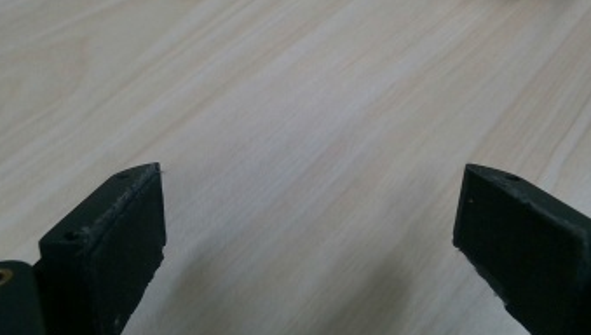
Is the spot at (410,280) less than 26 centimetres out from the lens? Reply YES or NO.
YES

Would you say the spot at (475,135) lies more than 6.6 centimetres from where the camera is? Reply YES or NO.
YES

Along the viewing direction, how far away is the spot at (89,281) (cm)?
about 6.1 centimetres

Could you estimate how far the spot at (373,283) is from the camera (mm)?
about 116 millimetres

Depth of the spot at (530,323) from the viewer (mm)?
about 76 millimetres

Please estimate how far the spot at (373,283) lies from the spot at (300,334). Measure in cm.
about 2.7 centimetres

